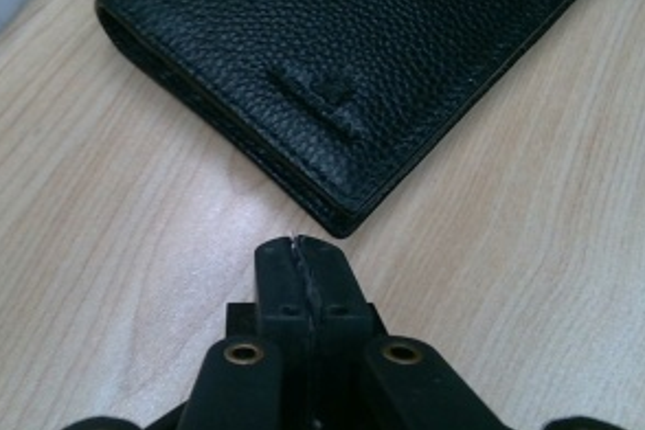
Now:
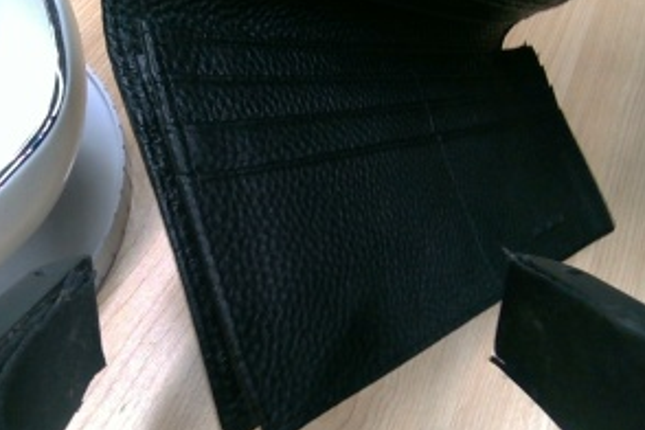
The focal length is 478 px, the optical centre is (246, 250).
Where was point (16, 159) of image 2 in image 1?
out of view
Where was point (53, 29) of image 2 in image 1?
out of view
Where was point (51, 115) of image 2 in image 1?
out of view
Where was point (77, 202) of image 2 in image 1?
out of view
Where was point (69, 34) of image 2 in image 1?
out of view
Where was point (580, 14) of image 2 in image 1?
out of view
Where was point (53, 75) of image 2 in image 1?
out of view
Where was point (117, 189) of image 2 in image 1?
out of view
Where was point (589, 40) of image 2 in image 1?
out of view
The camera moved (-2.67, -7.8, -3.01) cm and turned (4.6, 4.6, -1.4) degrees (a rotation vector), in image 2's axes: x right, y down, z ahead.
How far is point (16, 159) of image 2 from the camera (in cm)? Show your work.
Match in image 1: out of view, so can't triangulate
Estimated depth ≈ 11.4 cm
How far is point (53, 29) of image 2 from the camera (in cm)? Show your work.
Match in image 1: out of view, so can't triangulate
Estimated depth ≈ 12.4 cm
